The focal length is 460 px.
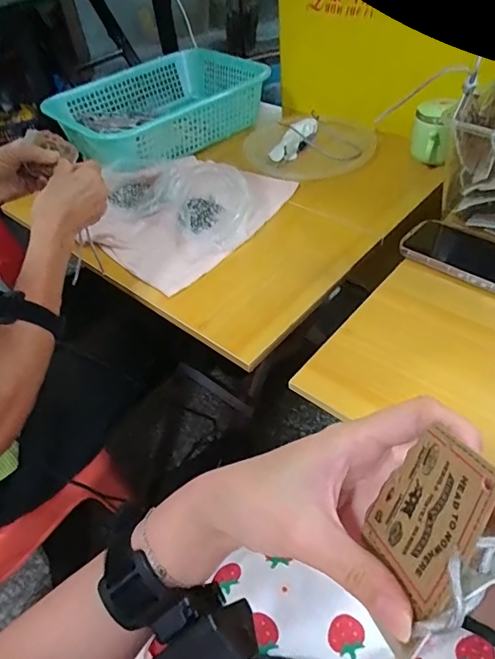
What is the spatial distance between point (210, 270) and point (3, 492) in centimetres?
38.4

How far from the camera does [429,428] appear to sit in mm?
198

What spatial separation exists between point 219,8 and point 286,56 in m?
1.24

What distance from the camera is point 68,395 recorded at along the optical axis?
0.58m

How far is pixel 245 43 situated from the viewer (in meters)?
1.78

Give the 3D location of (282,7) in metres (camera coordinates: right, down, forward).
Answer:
(0.069, -0.632, 0.908)

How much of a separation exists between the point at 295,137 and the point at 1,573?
0.85 metres

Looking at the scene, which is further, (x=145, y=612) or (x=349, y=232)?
(x=349, y=232)

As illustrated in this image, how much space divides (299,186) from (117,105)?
1.634ft

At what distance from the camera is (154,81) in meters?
1.06

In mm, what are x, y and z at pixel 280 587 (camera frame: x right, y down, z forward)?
(29, 225, 403)

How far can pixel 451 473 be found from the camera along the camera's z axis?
18.2 cm

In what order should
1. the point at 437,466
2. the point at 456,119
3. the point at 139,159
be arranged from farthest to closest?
the point at 139,159 > the point at 456,119 > the point at 437,466

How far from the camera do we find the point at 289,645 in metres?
0.38

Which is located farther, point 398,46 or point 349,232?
point 398,46

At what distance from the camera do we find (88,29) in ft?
5.08

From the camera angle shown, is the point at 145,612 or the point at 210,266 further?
the point at 210,266

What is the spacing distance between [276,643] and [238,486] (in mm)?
229

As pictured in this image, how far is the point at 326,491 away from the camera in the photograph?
212 millimetres

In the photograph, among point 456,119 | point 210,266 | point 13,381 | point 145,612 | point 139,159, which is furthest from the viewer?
point 139,159

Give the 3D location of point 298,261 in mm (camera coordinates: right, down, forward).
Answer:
(73, -98, 663)

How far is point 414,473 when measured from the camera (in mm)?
201

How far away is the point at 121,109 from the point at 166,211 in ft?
1.40
